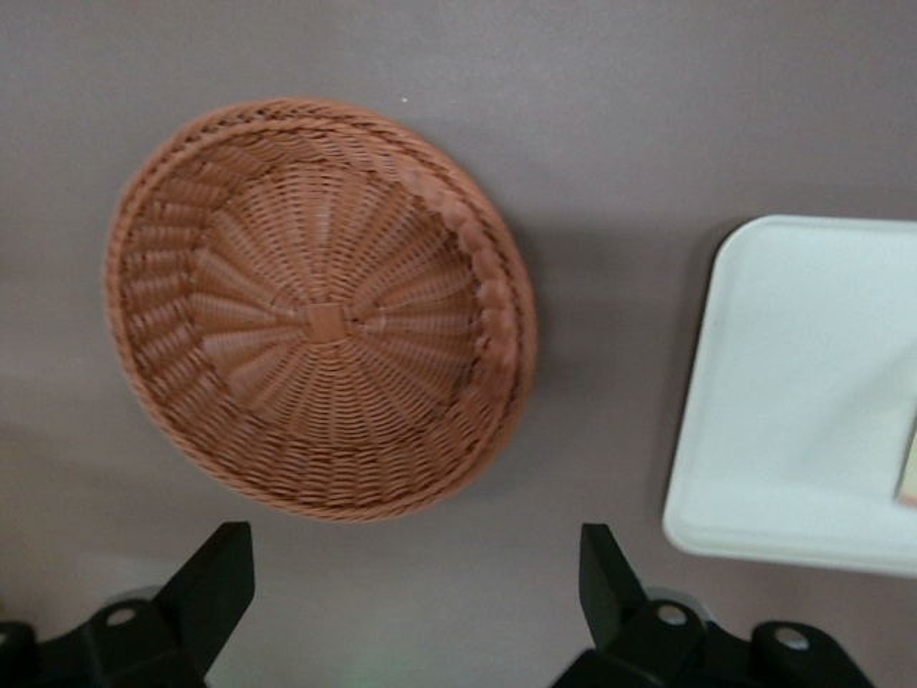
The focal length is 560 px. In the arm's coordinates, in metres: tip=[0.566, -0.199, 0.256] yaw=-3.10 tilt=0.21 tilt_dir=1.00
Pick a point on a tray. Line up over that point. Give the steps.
Tray: pixel (804, 417)
Where the gripper would land: (483, 316)
Error right in the picture ≈ 0.234 m
Error up in the picture ≈ -0.078 m
Picture right, in the arm's axes = (cos(yaw), sin(yaw)) = (cos(-3.10), sin(-3.10)) = (-0.999, -0.042)
Picture up, in the arm's axes = (-sin(yaw), cos(yaw)) = (0.042, -0.999)
Move = error right · picture right + error up · picture up = 0.234 · (-0.999, -0.042) + (-0.078) · (0.042, -0.999) = (-0.237, 0.068) m
Target = tip + move = (0.566, -0.199) + (-0.237, 0.068) = (0.329, -0.131) m
Distance to move = √((-0.237)² + 0.068²) = 0.247 m
Lined up already (within 0.02 m)? 0.247 ≥ 0.02, so no
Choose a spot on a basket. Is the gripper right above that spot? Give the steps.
Basket: pixel (317, 303)
Where the gripper would land: (483, 316)
Error right in the picture ≈ -0.121 m
Error up in the picture ≈ 0.005 m
Picture right, in the arm's axes = (cos(yaw), sin(yaw)) = (cos(-3.10), sin(-3.10)) = (-0.999, -0.042)
Picture up, in the arm's axes = (-sin(yaw), cos(yaw)) = (0.042, -0.999)
Move = error right · picture right + error up · picture up = -0.121 · (-0.999, -0.042) + 0.005 · (0.042, -0.999) = (0.121, 0.000) m
Target = tip + move = (0.566, -0.199) + (0.121, 0.000) = (0.687, -0.199) m
Distance to move = √(0.121² + 0.000²) = 0.121 m
Lined up (within 0.02 m)? 0.121 ≥ 0.02, so no
